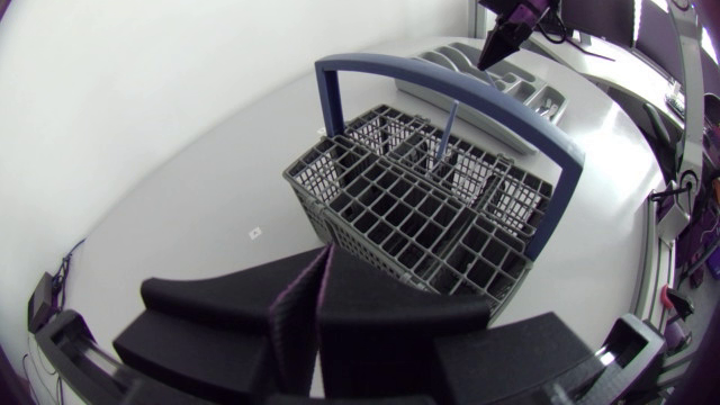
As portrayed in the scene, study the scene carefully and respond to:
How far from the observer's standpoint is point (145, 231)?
0.38m

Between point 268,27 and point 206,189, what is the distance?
431 millimetres

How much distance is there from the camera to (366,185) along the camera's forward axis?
0.23 meters

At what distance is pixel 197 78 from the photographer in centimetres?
49.4

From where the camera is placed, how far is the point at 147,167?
19.74 inches

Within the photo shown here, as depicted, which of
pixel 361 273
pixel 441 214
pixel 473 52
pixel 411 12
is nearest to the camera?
pixel 361 273

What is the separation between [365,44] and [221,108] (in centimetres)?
51.2

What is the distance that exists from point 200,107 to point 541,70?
980 millimetres

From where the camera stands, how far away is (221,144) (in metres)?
0.52

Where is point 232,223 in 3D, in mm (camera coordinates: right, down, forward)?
(-181, 62, 363)

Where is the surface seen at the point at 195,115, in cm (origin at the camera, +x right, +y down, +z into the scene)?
(-38.5, -17.0, 53.7)

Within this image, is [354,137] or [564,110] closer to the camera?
[354,137]

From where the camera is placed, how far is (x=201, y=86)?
0.51 metres

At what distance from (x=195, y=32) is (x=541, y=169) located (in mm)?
747

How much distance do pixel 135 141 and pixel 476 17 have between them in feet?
3.79

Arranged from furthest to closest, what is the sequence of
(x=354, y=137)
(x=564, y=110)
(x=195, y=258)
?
1. (x=564, y=110)
2. (x=195, y=258)
3. (x=354, y=137)

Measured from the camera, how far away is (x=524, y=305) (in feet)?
0.70

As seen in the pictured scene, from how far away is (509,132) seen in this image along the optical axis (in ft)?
1.13

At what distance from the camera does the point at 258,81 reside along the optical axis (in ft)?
2.01

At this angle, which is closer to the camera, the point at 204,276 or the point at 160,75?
the point at 204,276

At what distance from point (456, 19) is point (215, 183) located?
4.220 feet

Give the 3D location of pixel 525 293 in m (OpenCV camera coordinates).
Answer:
(0.204, 0.127, 0.223)
